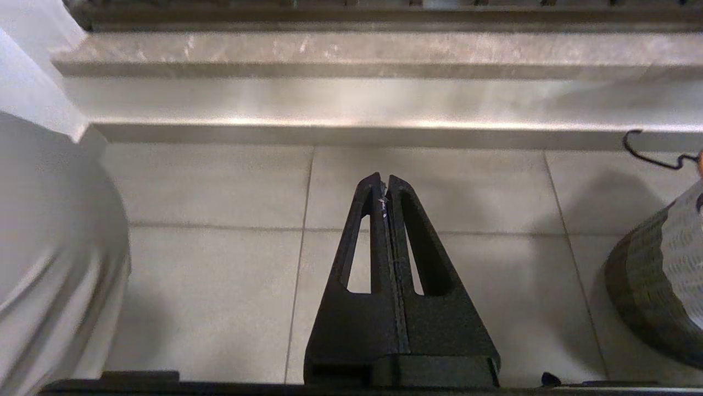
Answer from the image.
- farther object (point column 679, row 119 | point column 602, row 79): Point column 679, row 119.
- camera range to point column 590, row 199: 833 millimetres.
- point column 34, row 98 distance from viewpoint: 763 millimetres.
